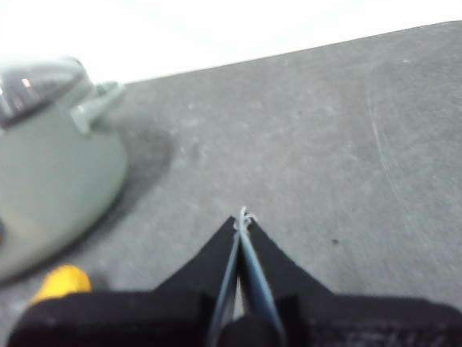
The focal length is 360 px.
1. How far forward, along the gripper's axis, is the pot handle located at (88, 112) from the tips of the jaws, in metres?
0.200 metres forward.
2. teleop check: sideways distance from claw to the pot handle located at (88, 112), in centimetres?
Estimate: 13.9 centimetres left.
